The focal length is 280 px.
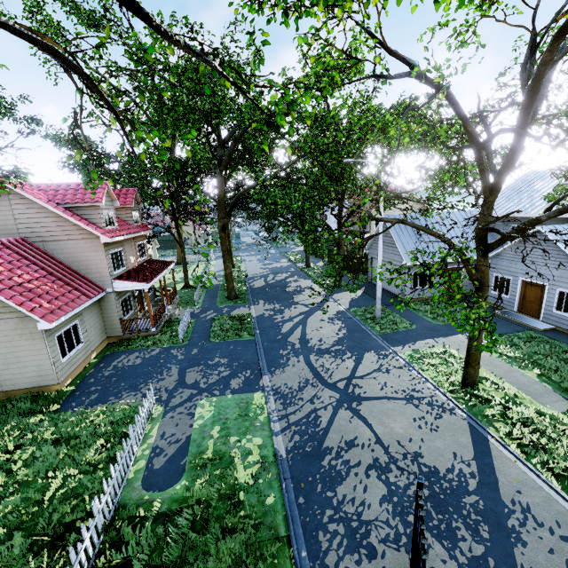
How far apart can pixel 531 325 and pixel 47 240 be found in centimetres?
2763

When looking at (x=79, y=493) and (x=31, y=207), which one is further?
(x=31, y=207)

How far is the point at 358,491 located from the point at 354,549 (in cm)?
144

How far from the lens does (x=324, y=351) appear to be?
50.5 ft

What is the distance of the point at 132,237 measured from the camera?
20828 millimetres

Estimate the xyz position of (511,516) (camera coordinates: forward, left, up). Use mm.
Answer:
(6953, -5573, -5704)

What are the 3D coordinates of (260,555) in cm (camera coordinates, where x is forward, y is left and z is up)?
(647, 54, -618)

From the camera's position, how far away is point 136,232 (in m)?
20.1

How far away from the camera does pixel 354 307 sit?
2183cm

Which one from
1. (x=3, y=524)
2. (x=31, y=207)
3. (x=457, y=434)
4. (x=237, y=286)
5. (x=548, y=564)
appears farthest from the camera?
(x=237, y=286)

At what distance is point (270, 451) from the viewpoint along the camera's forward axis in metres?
9.24

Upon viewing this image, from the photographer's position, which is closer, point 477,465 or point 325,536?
point 325,536

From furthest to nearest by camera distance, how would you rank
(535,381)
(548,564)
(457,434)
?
(535,381)
(457,434)
(548,564)

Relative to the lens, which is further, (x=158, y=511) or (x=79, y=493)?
(x=79, y=493)

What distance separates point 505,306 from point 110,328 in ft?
83.2

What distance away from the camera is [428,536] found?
6637 mm

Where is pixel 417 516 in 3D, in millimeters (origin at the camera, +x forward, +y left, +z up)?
(4867, -2289, -3993)

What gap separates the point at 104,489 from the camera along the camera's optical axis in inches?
281

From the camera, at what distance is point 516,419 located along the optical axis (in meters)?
9.98

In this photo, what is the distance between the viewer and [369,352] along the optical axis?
15.1 metres

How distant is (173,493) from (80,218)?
1453cm

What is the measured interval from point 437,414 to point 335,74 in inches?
438

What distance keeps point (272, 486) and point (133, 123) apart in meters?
9.25
